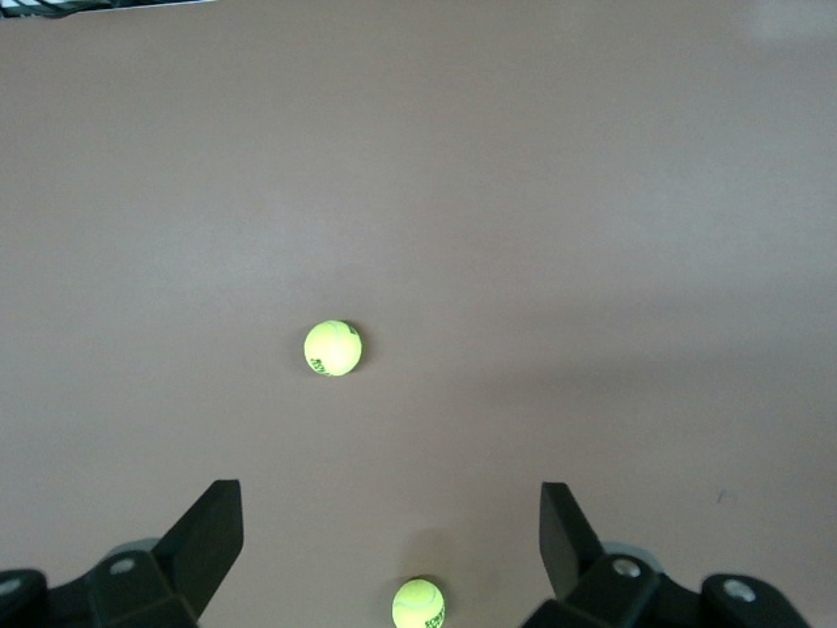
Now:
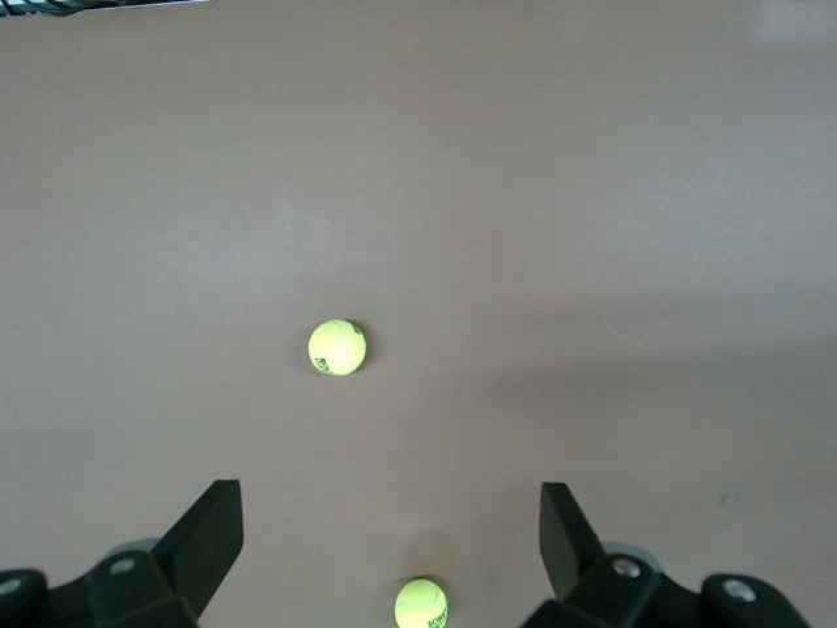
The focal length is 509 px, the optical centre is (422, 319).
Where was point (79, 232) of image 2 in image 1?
[75, 234]
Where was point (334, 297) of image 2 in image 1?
[330, 298]
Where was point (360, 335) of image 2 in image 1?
[356, 336]
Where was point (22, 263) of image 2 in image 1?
[19, 266]
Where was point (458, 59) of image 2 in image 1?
[452, 59]
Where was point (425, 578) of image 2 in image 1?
[423, 579]
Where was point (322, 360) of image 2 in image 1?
[318, 361]
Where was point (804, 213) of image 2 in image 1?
[801, 211]
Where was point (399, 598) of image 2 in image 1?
[397, 598]
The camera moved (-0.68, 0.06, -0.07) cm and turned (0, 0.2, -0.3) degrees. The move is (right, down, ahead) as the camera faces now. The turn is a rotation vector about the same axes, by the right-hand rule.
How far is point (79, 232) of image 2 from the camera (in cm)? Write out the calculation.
Match in image 1: (75, 234)
Lens distortion: small
Without the rotation = (75, 234) rotated by (0, -0.2, 0.3) degrees = (73, 232)
Disparity in x = 73 − 79 = -6 px, too small to triangulate
Estimated depth ≈ 63.8 cm
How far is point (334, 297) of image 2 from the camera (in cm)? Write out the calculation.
Match in image 1: (330, 298)
Lens distortion: small
Without the rotation = (330, 298) rotated by (0, -0.2, 0.3) degrees = (328, 298)
Disparity in x = 328 − 334 = -6 px, too small to triangulate
Estimated depth ≈ 64.5 cm
